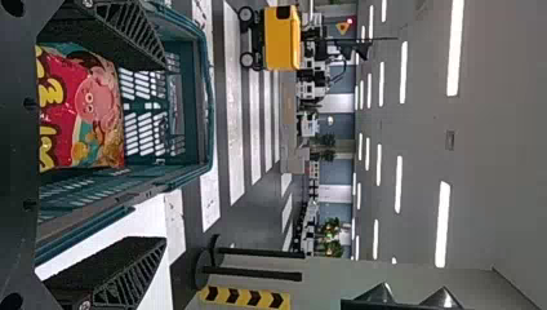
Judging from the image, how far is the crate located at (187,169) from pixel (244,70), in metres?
It comes to 3.48 metres.

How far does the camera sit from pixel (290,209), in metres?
Pixel (290,209) sits about 8.62 metres away.

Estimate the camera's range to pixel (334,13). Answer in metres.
It's about 12.89 metres away.

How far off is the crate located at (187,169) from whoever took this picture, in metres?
It's roughly 0.38 metres from the lens.

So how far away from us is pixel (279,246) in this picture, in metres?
About 6.55 metres from the camera.

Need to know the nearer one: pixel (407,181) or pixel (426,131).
Closer: pixel (426,131)

